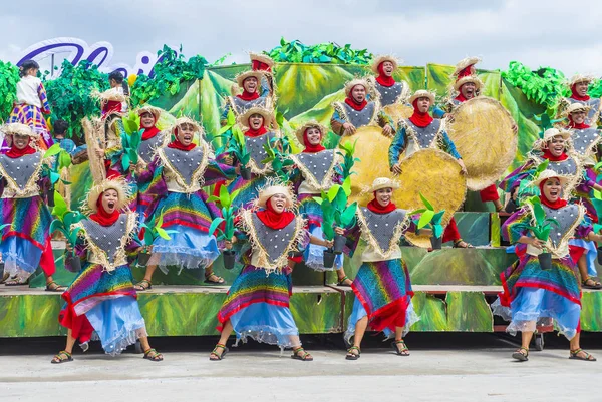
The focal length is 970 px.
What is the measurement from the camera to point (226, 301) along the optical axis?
7.28 meters

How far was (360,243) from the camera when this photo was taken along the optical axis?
8188 millimetres

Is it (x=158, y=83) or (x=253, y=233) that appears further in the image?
(x=158, y=83)

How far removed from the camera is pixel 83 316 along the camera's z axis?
712 centimetres

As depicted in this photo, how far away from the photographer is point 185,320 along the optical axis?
7543 millimetres

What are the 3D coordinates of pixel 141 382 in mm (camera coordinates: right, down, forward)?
(-1007, 1150, 6133)

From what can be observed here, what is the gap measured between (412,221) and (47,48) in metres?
10.2

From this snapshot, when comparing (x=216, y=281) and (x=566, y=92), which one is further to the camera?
(x=566, y=92)

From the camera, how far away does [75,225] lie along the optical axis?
698 cm

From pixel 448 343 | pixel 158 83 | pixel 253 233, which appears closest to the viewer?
pixel 253 233

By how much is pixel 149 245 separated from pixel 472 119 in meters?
3.84

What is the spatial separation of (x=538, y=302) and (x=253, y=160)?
2694 mm

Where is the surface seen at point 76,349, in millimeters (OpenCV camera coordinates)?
(-1798, 1190, 7762)

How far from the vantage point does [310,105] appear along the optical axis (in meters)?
10.6

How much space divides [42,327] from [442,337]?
365 cm

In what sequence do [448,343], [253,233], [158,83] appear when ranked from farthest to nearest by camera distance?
[158,83] > [448,343] > [253,233]

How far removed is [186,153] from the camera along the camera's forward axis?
8016 millimetres

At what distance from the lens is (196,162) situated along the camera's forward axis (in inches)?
315

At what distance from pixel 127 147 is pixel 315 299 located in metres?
1.92

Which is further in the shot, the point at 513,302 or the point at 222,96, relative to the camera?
the point at 222,96

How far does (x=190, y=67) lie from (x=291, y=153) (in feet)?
8.05

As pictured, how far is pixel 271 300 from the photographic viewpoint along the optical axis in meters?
7.22

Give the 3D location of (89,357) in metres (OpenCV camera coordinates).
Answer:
(-1.59, 1.18, 7.28)
